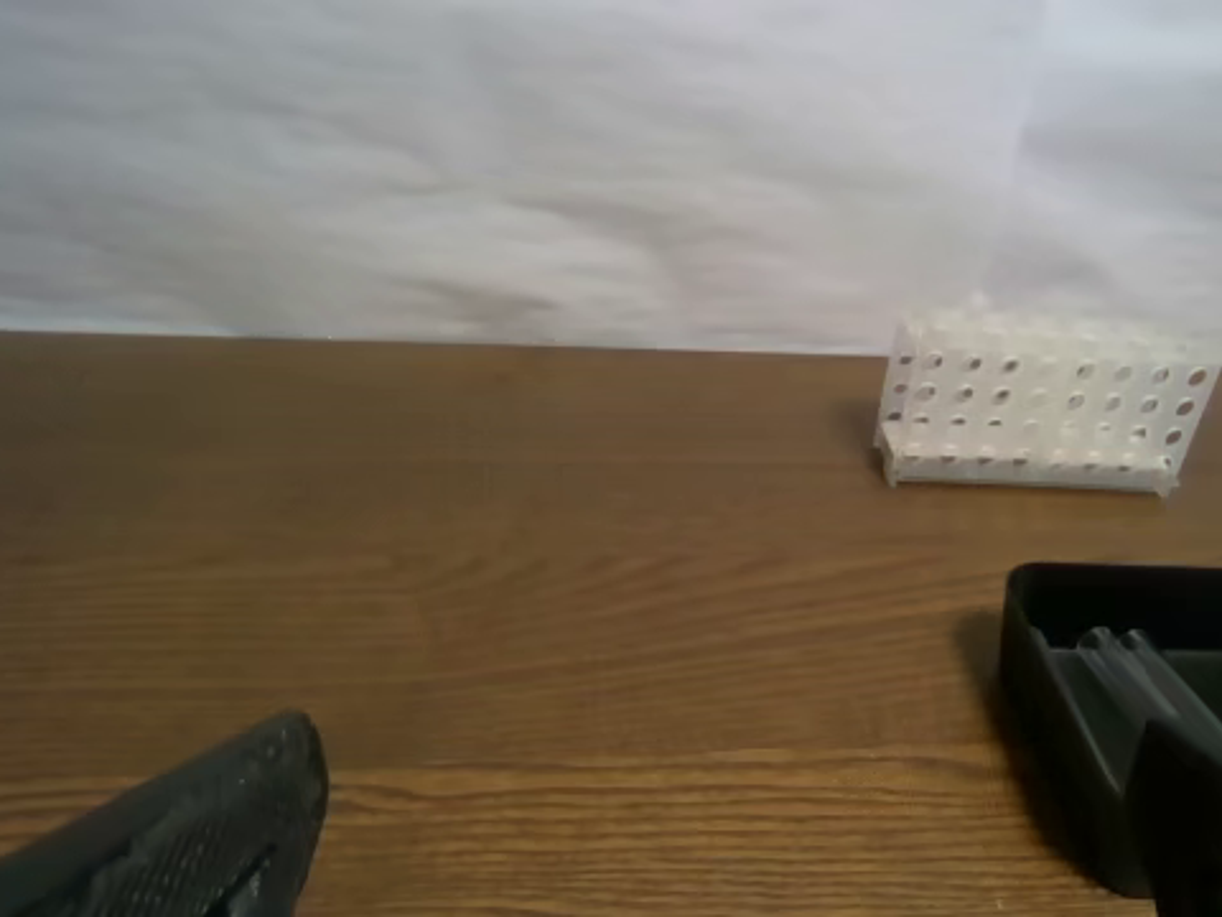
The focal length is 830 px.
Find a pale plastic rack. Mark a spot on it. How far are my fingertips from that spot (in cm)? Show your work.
Where the fingertips would meet: at (723, 765), depth ≈ 9.7 cm
Pale plastic rack: at (1039, 403), depth ≈ 47.6 cm
Forward = object depth − fingertip depth = 47.6 − 9.7 = 37.9 cm
Right of the fingertips ≈ 18.3 cm
Down from the fingertips ≈ -6.9 cm
Straight-line distance = √(forward² + right² + down²) = √(37.9² + 18.3² + (-6.9)²) = 42.6 cm
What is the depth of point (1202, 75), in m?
0.570
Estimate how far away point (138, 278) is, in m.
0.568
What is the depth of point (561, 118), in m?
0.542
